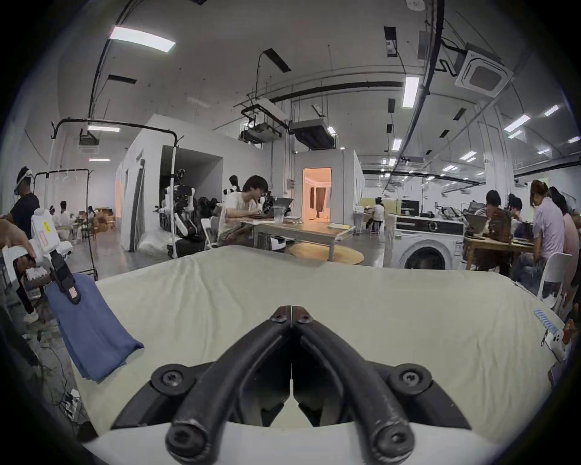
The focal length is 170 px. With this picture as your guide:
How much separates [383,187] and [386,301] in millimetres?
7878

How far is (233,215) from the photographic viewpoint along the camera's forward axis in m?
1.431

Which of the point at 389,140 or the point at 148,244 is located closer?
the point at 148,244

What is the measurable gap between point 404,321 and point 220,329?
49.9 cm

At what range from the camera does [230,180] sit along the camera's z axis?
3.580 meters

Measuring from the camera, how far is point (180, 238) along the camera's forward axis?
7.992ft

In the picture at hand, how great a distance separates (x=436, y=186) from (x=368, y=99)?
183.15 inches

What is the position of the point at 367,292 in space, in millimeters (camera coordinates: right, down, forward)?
(289, 224, 584)

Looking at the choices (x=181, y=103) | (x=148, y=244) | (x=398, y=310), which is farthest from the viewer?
(x=181, y=103)

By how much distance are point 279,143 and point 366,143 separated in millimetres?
4247

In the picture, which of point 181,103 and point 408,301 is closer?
point 408,301

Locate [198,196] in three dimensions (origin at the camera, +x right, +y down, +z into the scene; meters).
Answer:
(-3.041, -1.202, 5.136)

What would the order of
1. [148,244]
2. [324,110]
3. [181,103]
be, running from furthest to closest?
[324,110] → [181,103] → [148,244]

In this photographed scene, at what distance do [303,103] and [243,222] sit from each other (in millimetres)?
6567

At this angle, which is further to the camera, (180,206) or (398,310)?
(180,206)

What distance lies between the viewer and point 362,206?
20.592 ft

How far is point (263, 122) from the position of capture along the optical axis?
15.605 feet

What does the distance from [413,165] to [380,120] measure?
8.461 feet

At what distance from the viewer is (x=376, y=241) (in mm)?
4572

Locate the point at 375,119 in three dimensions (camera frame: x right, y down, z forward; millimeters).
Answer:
(3832, -5119, 6100)

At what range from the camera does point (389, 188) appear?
22.301 ft

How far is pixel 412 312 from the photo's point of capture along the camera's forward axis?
41.3 cm

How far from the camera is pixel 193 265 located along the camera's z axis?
75.9cm
